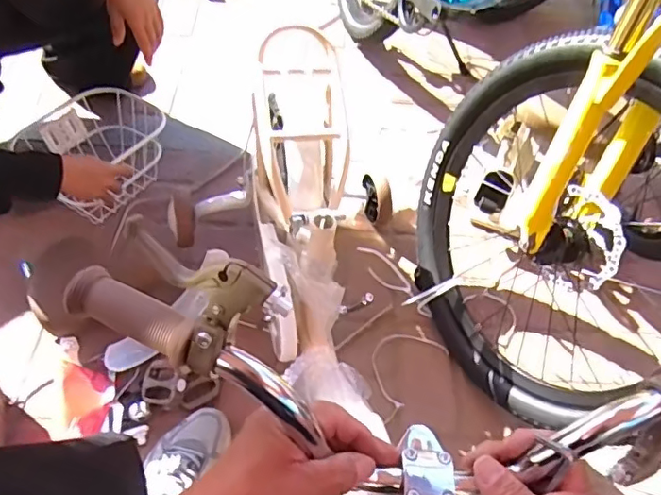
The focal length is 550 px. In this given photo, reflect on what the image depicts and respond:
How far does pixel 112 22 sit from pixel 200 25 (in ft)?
1.723

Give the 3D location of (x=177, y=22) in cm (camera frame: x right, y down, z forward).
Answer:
(-36.8, -54.0, 131.6)

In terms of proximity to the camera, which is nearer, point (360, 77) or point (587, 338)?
point (587, 338)

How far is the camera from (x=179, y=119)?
49.02 inches

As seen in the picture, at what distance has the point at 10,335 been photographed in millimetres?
889

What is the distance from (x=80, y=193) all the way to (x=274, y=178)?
0.349 meters

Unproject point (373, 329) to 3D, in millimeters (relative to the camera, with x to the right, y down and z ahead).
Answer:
(74, 141, 951)

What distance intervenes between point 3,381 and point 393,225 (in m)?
0.691

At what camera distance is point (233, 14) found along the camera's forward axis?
1423 millimetres

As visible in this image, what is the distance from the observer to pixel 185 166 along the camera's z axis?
1.308 m

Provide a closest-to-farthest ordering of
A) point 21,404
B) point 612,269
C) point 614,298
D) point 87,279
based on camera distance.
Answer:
1. point 87,279
2. point 612,269
3. point 21,404
4. point 614,298

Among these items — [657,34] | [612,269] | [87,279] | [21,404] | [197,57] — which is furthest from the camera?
[197,57]

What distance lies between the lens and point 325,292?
757 mm

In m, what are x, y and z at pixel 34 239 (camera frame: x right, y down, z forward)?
(-0.533, -0.014, 0.989)

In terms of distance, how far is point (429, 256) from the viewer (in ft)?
3.126

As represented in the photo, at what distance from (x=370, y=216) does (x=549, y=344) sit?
0.408 metres

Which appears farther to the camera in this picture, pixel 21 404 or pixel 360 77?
pixel 360 77

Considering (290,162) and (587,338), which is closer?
(290,162)

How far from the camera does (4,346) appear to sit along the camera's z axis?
88.1cm

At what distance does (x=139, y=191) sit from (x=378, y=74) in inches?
25.12

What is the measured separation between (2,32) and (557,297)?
895 mm

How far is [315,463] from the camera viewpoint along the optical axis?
36.8 centimetres

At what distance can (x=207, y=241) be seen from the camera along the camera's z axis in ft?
3.388
